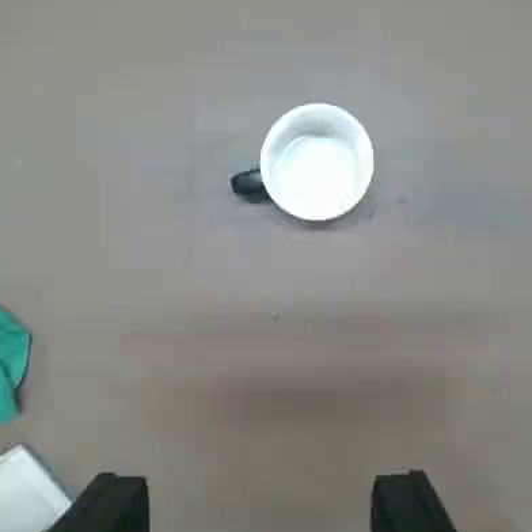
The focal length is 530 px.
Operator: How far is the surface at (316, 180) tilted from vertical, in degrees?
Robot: 88
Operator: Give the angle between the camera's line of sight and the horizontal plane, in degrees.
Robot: 84
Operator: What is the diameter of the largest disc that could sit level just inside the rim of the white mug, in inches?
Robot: 3.5
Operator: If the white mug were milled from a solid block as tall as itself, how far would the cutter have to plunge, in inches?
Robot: 2.7
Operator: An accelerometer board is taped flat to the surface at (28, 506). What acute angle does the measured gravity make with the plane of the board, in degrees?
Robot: 89
